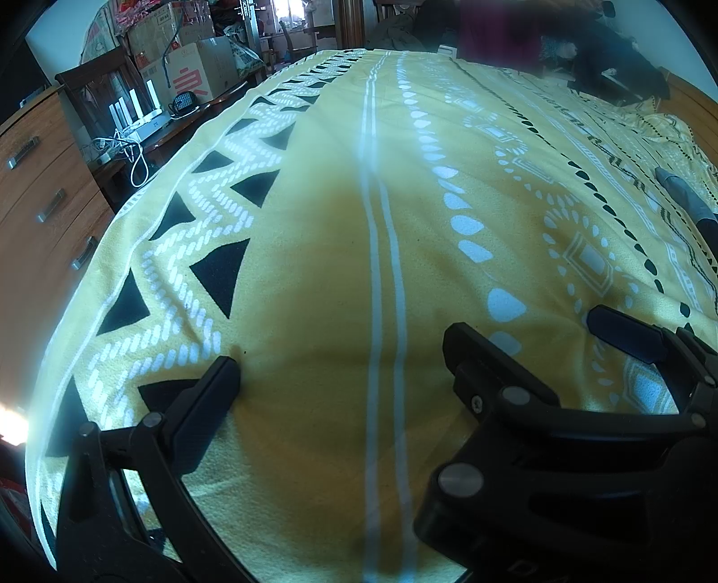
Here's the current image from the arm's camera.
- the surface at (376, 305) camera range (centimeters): 11.3
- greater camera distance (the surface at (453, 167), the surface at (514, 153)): surface at (514, 153)
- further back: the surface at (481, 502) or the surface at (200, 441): surface at (200, 441)
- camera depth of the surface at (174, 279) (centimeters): 12.5
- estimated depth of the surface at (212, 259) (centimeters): 13.4
